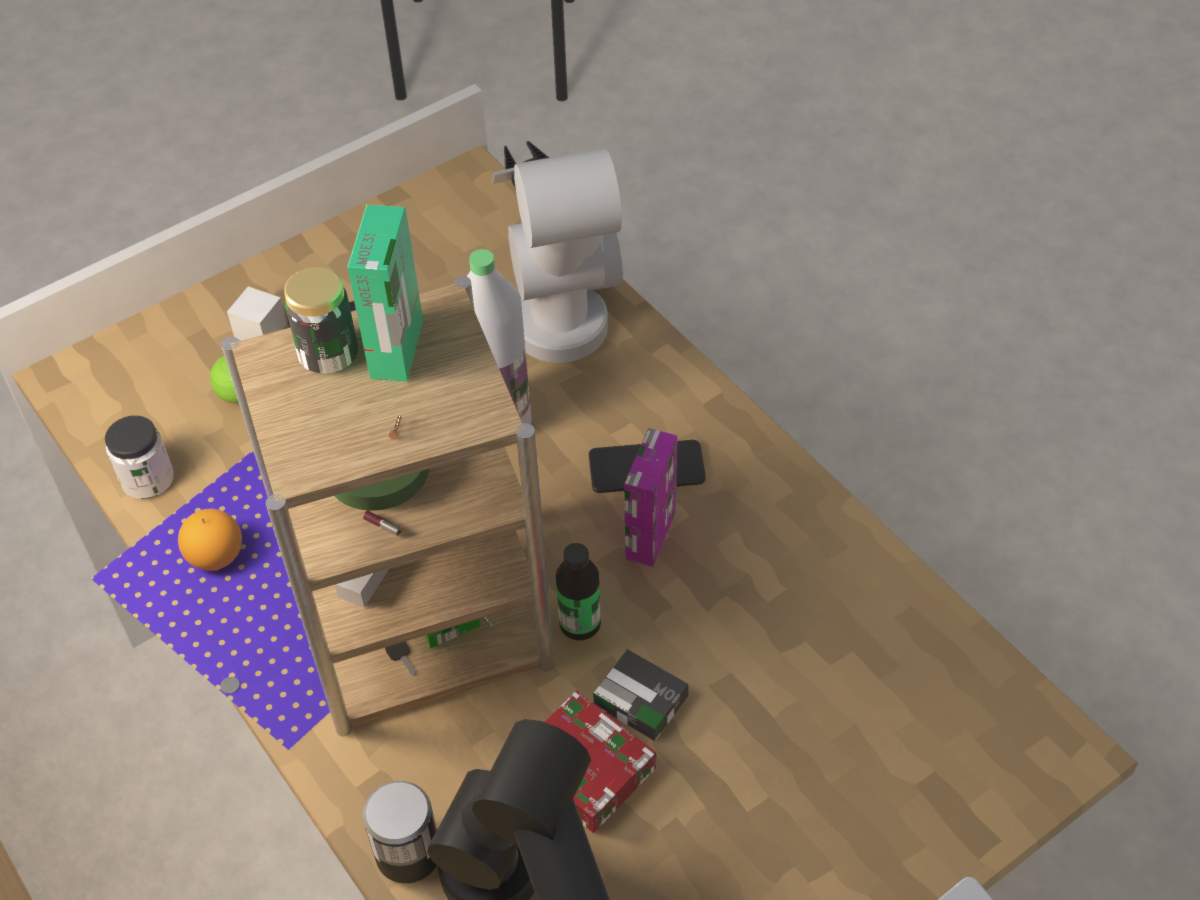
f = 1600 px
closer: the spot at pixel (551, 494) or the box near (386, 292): The box near (386, 292).
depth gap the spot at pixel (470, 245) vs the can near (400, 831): 0.71 m.
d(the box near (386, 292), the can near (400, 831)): 0.58 m.
